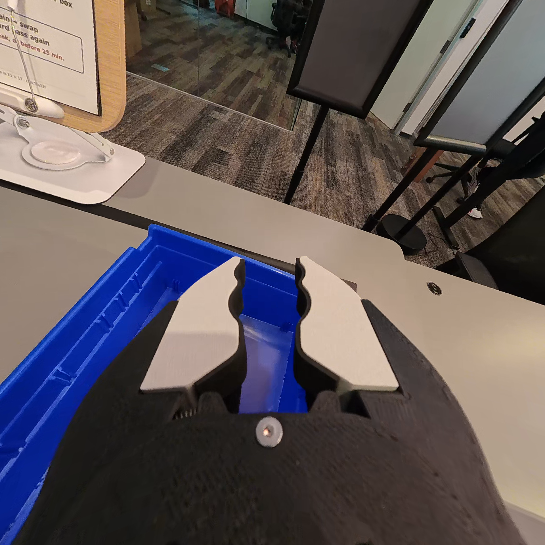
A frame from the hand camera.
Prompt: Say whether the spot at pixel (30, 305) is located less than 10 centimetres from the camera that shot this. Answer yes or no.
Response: no

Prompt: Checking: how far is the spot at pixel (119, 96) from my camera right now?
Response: ~24.4 centimetres

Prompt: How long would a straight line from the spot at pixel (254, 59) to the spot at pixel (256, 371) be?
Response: ~491.9 centimetres

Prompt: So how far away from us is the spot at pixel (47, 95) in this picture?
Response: ~23.8 centimetres

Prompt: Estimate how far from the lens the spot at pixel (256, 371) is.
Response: ~27.8 centimetres

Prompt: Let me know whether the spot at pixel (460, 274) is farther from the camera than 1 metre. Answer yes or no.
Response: no

